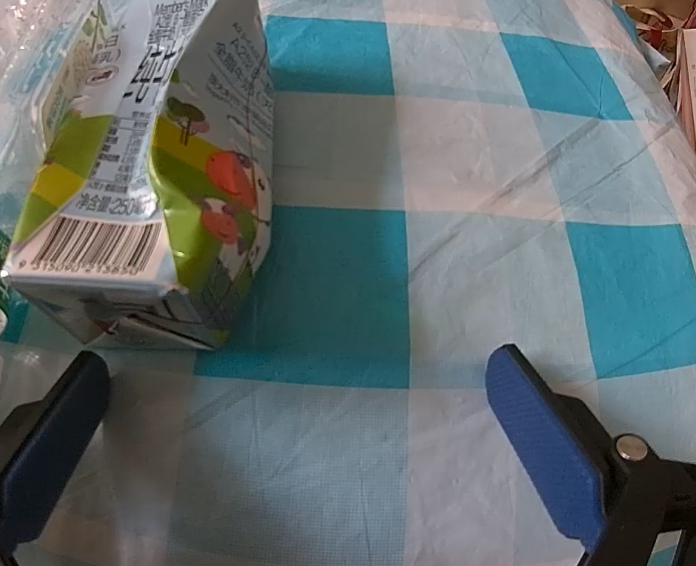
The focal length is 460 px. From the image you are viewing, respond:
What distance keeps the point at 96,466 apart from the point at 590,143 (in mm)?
201

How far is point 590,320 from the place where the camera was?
0.125 m

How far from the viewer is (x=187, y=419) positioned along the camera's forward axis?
0.346 ft

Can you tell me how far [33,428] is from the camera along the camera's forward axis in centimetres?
7.0

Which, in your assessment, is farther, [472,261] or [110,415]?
[472,261]

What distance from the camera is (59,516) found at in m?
0.088

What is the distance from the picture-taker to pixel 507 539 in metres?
0.097

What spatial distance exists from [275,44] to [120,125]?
99mm

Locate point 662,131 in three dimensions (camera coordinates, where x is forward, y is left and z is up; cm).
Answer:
(16.7, -15.0, 6.4)

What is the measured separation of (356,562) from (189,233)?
8.4 centimetres

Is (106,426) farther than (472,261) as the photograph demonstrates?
No

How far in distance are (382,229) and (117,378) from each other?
0.284 ft

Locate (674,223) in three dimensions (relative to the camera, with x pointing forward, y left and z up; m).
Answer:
(0.144, -0.129, 0.018)

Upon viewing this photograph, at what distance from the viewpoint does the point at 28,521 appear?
0.060 metres

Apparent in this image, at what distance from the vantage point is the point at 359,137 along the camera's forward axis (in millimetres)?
151

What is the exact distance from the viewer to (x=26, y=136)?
92mm

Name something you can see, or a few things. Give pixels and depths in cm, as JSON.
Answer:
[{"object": "milk carton", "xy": [157, 162], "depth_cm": 9.1}]
